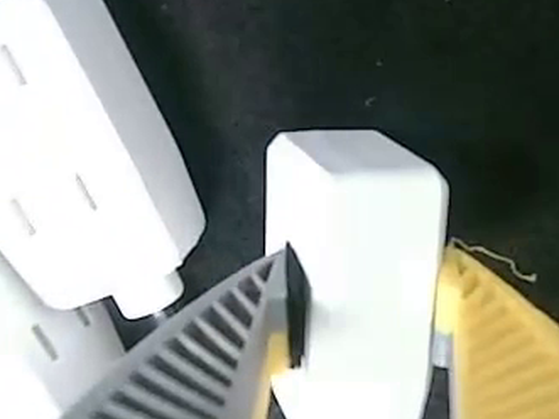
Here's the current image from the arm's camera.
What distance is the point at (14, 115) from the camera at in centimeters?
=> 13.1 centimeters
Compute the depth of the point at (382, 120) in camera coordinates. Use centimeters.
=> 13.8 centimeters
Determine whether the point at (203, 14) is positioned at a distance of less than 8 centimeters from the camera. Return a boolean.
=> false
